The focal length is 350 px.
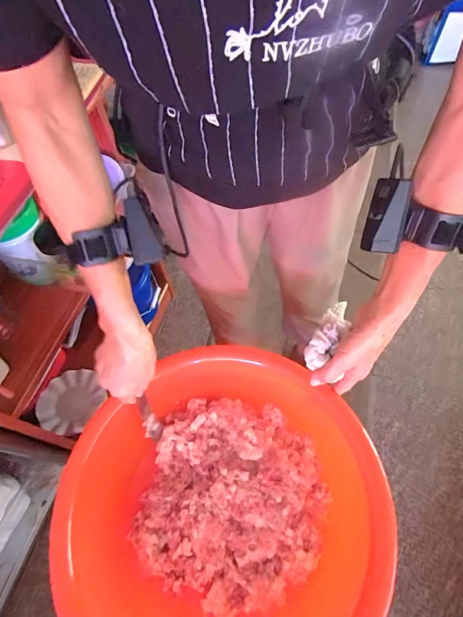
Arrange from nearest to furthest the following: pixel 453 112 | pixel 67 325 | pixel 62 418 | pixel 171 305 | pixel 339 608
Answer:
pixel 453 112 → pixel 339 608 → pixel 67 325 → pixel 62 418 → pixel 171 305

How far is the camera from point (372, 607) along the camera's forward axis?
0.361m

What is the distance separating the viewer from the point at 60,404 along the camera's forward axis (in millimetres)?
928

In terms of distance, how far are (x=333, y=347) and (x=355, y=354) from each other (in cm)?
3.4

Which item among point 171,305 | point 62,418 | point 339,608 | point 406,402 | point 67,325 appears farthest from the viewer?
point 171,305

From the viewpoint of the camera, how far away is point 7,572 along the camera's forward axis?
759mm

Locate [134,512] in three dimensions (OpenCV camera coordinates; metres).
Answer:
(-0.143, 0.301, 0.507)

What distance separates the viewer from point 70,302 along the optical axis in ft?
2.478

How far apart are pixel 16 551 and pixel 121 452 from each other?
546 mm

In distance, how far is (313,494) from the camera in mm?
500

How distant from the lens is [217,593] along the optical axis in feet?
1.472

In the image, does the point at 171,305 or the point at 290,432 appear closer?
the point at 290,432

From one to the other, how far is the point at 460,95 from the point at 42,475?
1030 millimetres

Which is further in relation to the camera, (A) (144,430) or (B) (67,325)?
(B) (67,325)

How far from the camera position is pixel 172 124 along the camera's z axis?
1.108 ft

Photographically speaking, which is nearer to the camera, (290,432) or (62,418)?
(290,432)

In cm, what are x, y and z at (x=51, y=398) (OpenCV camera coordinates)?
(-48.4, 24.2, 92.6)

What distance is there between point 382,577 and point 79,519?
36.0 centimetres

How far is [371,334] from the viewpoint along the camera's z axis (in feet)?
1.252

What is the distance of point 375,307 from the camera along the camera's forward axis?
384mm

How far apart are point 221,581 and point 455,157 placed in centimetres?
55.5

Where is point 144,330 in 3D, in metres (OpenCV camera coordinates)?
(-0.096, 0.025, 0.384)

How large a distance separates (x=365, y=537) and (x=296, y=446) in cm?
14.3
